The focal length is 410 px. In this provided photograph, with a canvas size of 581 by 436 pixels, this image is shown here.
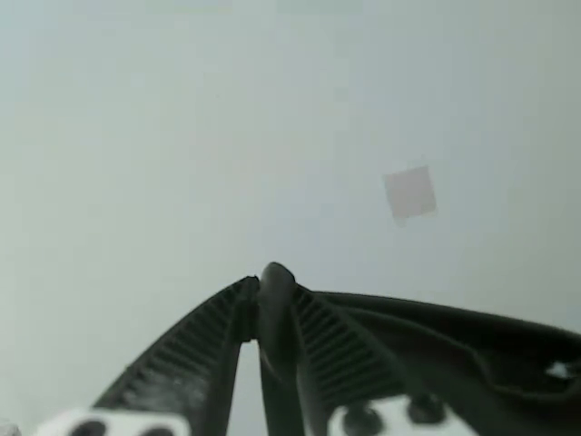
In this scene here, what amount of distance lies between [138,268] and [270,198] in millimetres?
190

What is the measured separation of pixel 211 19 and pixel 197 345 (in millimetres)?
481

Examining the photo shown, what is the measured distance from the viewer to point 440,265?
54.2 cm

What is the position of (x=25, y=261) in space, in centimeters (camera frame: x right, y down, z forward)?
(-33.1, 5.2, 51.6)

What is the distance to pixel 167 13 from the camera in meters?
0.486

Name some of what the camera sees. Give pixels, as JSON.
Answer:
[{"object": "olive shirt", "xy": [436, 327]}]

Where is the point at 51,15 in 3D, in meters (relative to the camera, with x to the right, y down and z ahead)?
(-0.280, -0.239, 0.481)

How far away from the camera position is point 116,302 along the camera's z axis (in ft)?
1.721

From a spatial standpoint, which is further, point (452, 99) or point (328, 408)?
point (452, 99)

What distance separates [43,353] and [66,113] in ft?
1.005

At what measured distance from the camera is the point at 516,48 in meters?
0.505

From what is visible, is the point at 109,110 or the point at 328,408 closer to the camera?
the point at 328,408

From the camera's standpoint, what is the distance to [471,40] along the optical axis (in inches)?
19.81

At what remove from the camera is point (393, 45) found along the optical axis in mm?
502

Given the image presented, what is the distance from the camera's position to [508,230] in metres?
0.536

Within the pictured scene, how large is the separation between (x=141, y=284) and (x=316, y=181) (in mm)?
259

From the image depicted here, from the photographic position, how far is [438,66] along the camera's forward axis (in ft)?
1.663
